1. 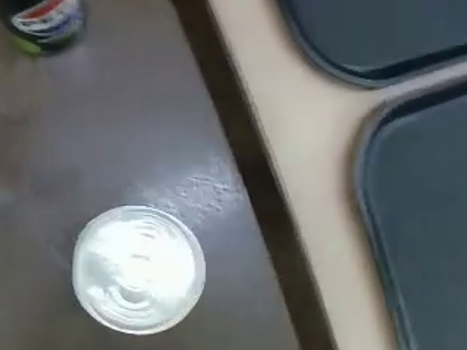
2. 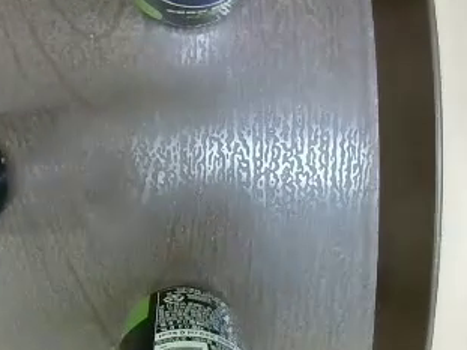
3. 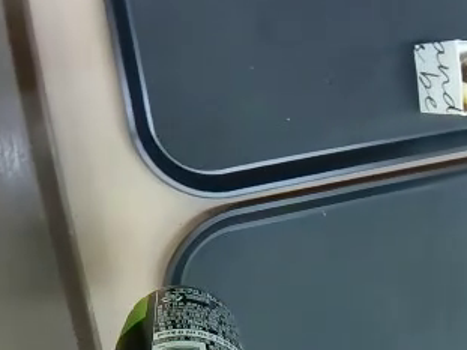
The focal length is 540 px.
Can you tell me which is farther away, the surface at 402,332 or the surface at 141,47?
the surface at 402,332
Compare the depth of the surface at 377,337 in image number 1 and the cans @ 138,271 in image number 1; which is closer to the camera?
the cans @ 138,271 in image number 1
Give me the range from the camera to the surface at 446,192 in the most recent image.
about 41.3 cm
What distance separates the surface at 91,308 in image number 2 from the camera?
about 22.7 cm
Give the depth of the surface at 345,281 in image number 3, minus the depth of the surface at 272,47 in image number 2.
17.8 cm
